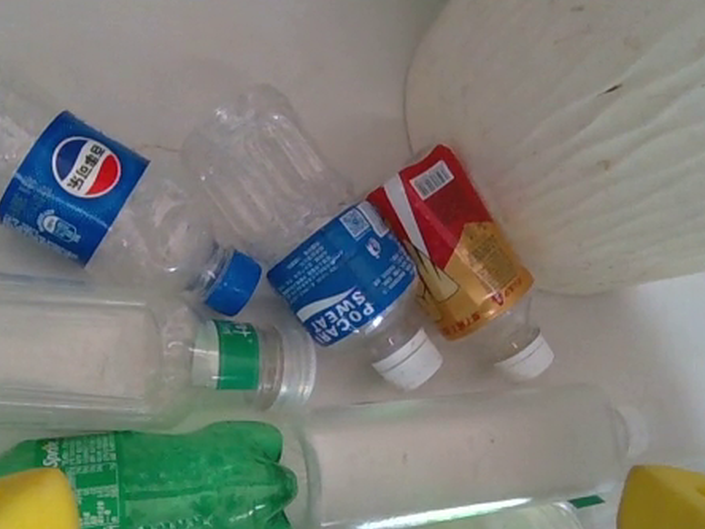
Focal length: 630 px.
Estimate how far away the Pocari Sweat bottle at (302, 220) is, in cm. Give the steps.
Physical size ≈ 16.0 cm
Endpoints: (218, 110), (424, 378)
Size in pixels = sqrt((424 - 218)^2 + (378 - 110)^2) = 338 px
Distance = focal length * physical size / size in pixels = 630 * 16.0 / 338 = 29.8 cm
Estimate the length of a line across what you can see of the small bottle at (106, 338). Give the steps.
Physical size ≈ 5.7 cm
Endpoints: (103, 430), (109, 286)
Size in pixels = sqrt((109 - 103)^2 + (430 - 286)^2) = 144 px
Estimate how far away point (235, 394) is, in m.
0.272
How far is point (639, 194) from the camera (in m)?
0.267
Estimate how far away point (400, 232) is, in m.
0.315
